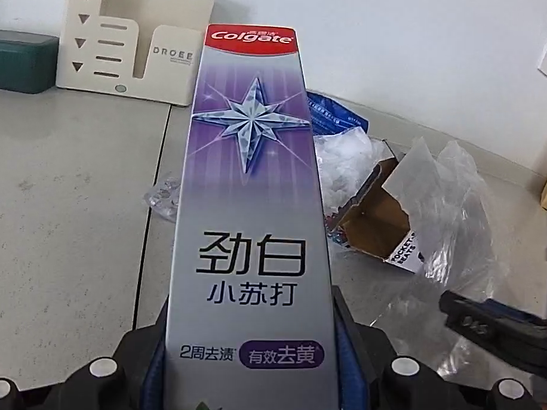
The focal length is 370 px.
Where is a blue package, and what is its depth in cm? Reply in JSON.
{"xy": [330, 117], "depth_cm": 42.9}
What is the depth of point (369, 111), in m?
0.651
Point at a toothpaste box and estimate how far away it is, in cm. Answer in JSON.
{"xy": [250, 406], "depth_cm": 8.5}
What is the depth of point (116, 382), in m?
0.072
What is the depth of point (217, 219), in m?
0.113
